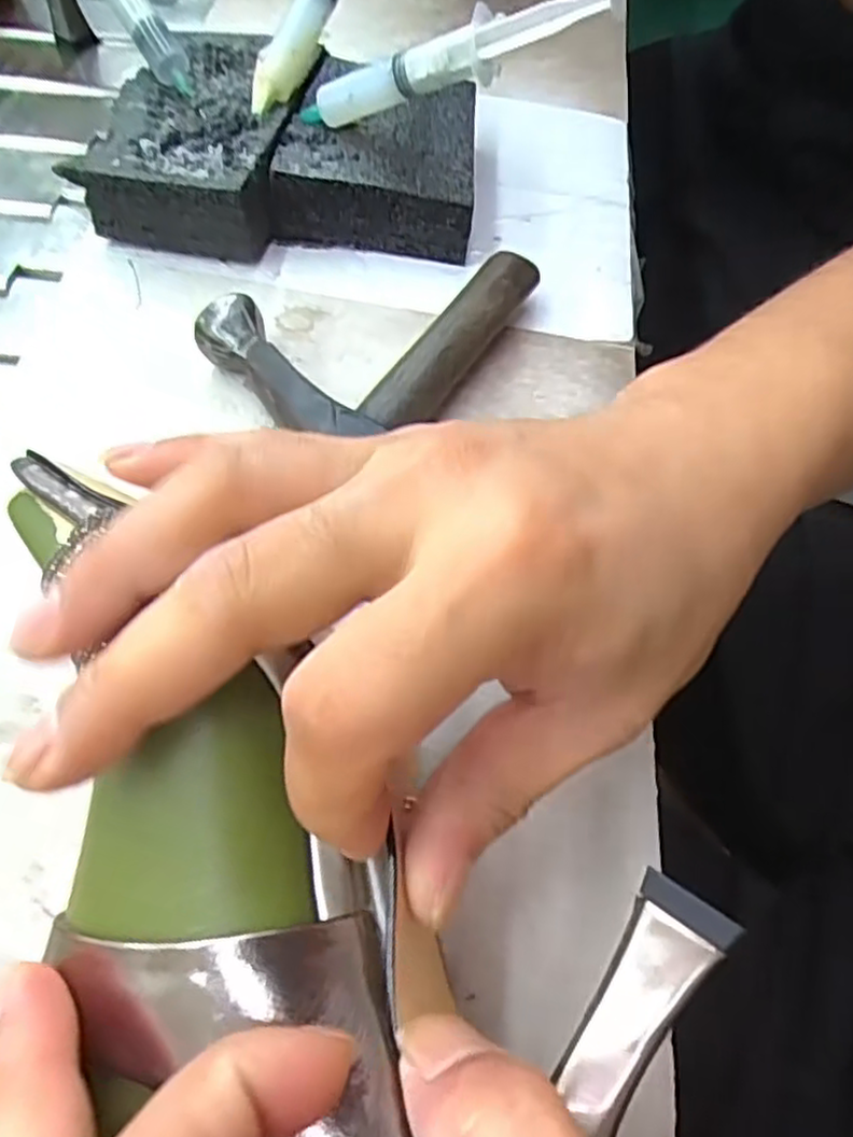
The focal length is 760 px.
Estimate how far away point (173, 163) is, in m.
0.337
